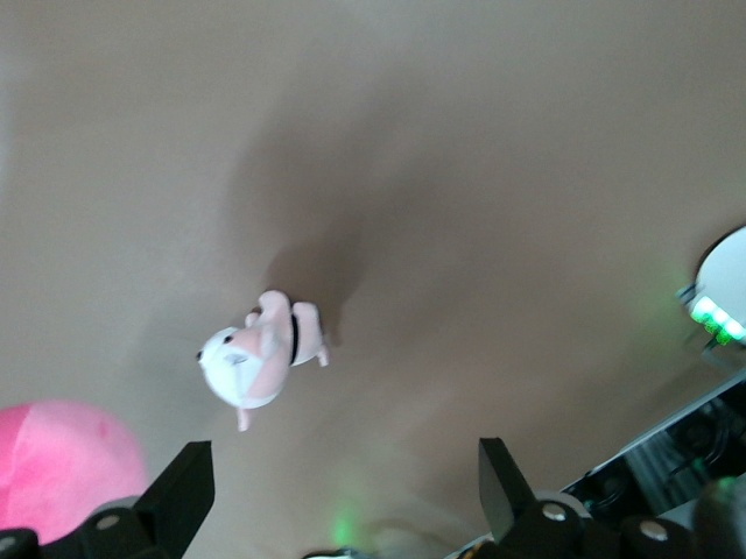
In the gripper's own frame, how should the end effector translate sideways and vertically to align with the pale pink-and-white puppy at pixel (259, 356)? 12.9 cm to the left; 7.9 cm down
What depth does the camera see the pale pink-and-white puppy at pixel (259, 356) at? 55.6 cm
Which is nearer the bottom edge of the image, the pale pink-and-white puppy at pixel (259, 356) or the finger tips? the finger tips
